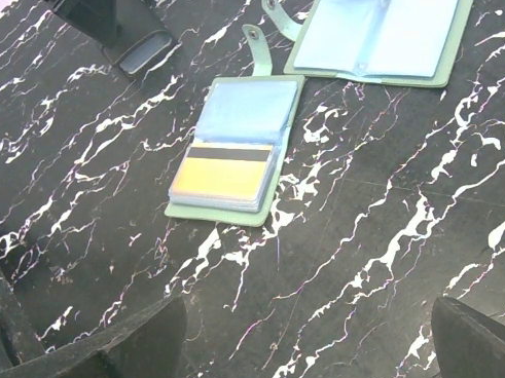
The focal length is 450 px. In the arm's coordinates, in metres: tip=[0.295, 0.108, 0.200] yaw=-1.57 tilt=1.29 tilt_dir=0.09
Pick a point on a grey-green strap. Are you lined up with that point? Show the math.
Grey-green strap: pixel (289, 28)
Where the gripper would land if it went straight down: (384, 375)
Error right in the picture ≈ -0.072 m
Error up in the picture ≈ 0.347 m
Picture right, in the arm's axes = (cos(yaw), sin(yaw)) = (cos(-1.57), sin(-1.57)) = (0.001, -1.000)
Picture up, in the arm's axes = (-sin(yaw), cos(yaw)) = (1.000, 0.001)
Move = error right · picture right + error up · picture up = -0.072 · (0.001, -1.000) + 0.347 · (1.000, 0.001) = (0.347, 0.072) m
Goal = tip + move = (0.295, 0.108) + (0.347, 0.072) = (0.642, 0.180) m
Length of the move = √(0.347² + 0.072²) = 0.354 m
Lined up (within 0.02 m)? 0.354 ≥ 0.02, so no
